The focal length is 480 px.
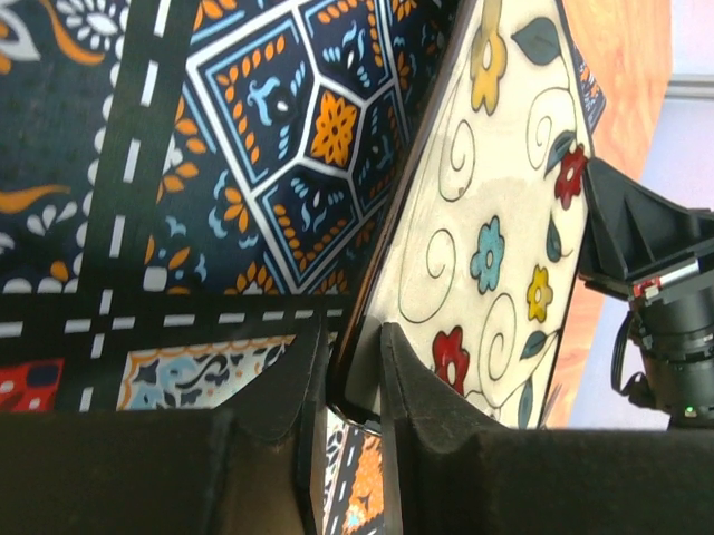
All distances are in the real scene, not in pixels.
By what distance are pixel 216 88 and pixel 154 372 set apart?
0.071 meters

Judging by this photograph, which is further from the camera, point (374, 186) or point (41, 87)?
point (374, 186)

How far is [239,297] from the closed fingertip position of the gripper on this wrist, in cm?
3.7

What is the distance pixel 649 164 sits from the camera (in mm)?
780

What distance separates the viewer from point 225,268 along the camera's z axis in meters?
0.129

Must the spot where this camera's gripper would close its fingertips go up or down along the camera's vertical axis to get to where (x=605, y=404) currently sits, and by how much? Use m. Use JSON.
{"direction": "down", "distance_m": 0.201}

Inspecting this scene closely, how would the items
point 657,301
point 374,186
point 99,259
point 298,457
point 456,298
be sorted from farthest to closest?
1. point 657,301
2. point 456,298
3. point 374,186
4. point 99,259
5. point 298,457

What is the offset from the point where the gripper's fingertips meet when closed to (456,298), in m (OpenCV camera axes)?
(0.043, -0.007, 0.054)

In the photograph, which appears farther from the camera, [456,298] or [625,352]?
[625,352]

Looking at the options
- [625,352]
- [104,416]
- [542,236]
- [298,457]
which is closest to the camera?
[104,416]

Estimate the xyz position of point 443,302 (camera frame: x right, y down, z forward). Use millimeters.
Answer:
(35, 14, 193)

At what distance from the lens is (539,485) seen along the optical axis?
3.1 centimetres

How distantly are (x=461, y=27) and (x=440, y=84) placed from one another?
0.072 ft

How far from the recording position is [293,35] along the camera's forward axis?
127mm

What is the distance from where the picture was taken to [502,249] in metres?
0.235

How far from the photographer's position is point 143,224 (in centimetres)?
10.7

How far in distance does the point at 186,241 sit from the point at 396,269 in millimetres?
66

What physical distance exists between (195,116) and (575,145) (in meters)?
0.251

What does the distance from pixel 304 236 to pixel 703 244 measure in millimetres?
303

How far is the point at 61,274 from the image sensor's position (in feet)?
0.313

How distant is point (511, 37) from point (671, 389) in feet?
0.936

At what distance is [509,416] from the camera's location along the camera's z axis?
0.270 metres

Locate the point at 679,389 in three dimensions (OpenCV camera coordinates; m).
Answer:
(0.232, 0.088, 0.342)

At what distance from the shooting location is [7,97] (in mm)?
80

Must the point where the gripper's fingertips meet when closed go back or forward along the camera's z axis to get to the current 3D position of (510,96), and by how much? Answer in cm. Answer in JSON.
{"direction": "forward", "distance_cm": 6.5}

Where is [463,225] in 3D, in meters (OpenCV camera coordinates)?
(0.044, -0.017, 0.199)

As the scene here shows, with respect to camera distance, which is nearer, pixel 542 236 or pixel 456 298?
pixel 456 298
